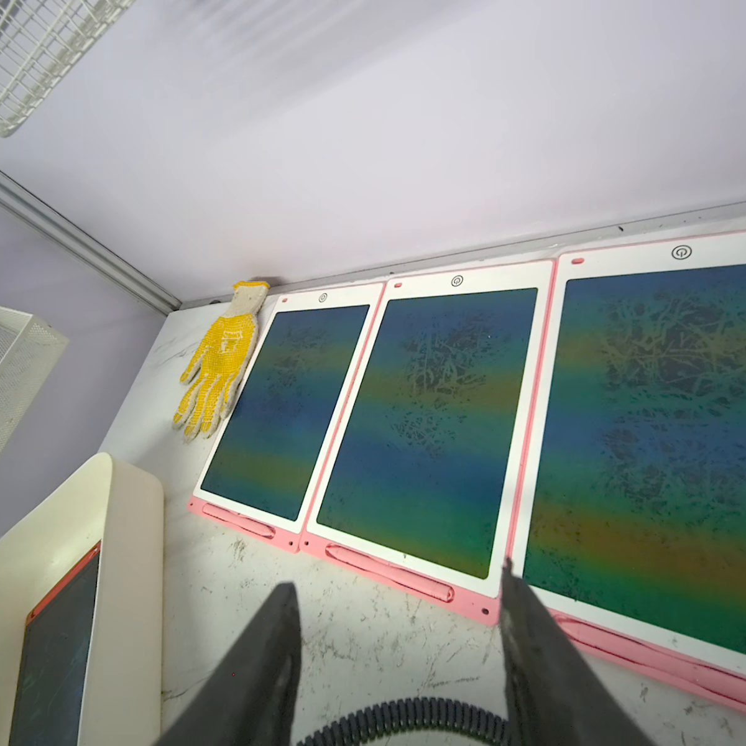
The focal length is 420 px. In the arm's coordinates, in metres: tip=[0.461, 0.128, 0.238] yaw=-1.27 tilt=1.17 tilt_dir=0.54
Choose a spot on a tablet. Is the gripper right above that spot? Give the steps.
Tablet: at (258, 475)
Spot straight below the gripper: (574, 665)
Offset right in the picture ~ -0.291 m
Offset up in the picture ~ 0.167 m
Picture right, in the arm's axes = (cos(yaw), sin(yaw)) = (cos(-1.27), sin(-1.27)) = (0.296, -0.955)
Picture up, in the arm's axes = (-sin(yaw), cos(yaw)) = (0.955, 0.296)
Move = offset right * picture right + offset up * picture up = -0.291 * (0.296, -0.955) + 0.167 * (0.955, 0.296) = (0.073, 0.327) m
Goal = tip + move = (0.461, 0.128) + (0.073, 0.327) = (0.534, 0.455) m
Distance to move = sqrt(0.073**2 + 0.327**2) = 0.335 m
Lined up (within 0.02 m)? 0.335 >= 0.02, so no
